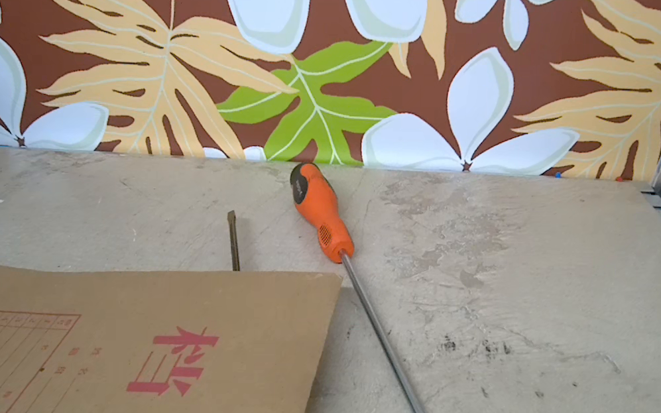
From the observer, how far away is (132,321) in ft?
0.881

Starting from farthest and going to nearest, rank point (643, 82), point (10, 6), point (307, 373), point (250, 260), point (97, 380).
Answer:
1. point (10, 6)
2. point (643, 82)
3. point (250, 260)
4. point (97, 380)
5. point (307, 373)

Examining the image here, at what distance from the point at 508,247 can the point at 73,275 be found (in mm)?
318

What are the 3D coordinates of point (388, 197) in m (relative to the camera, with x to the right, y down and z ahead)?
(0.056, -0.006, 0.416)

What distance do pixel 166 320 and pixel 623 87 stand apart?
456mm

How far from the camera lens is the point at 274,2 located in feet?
1.482

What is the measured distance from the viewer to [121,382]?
0.756 ft

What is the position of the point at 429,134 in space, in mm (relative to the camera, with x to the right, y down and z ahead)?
(110, -70, 485)

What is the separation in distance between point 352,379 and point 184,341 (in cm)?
9.3

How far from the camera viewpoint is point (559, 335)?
0.263 m

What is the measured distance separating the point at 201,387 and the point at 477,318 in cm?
17.1

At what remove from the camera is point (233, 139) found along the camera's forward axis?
522mm

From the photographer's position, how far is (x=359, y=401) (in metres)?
0.228

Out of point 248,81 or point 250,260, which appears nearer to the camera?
point 250,260

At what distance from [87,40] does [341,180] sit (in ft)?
0.935

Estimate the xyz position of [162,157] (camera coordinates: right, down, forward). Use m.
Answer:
(-0.169, -0.043, 0.491)

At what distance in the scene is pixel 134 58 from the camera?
1.630 ft

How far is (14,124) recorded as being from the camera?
55.4 cm

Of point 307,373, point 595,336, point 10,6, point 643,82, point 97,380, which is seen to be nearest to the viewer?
point 307,373

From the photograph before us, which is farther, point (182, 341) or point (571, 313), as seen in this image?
point (571, 313)

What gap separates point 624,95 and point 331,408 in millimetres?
417

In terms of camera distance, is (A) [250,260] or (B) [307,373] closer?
(B) [307,373]

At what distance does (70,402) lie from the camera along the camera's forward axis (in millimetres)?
227
